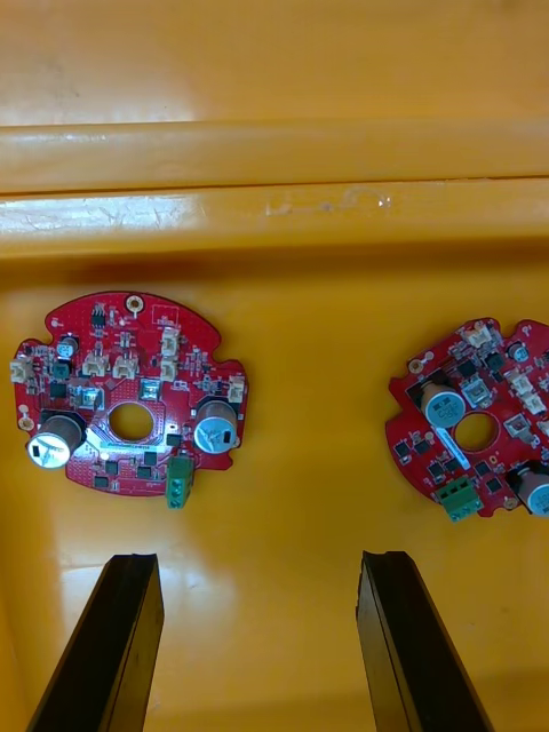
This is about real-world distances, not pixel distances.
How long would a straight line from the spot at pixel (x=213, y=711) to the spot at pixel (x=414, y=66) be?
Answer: 31.3 cm
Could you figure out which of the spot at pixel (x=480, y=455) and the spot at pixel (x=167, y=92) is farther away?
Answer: the spot at pixel (x=480, y=455)
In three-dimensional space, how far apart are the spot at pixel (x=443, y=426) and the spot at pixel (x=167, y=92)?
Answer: 16.7 cm
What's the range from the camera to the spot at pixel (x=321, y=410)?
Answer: 19.7 cm
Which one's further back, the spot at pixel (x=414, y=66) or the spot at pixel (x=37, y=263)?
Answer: the spot at pixel (x=414, y=66)
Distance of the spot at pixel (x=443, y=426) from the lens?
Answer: 18.0 cm
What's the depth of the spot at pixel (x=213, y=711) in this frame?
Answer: 23.0 cm
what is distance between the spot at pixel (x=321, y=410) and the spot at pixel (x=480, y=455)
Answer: 7.6 cm
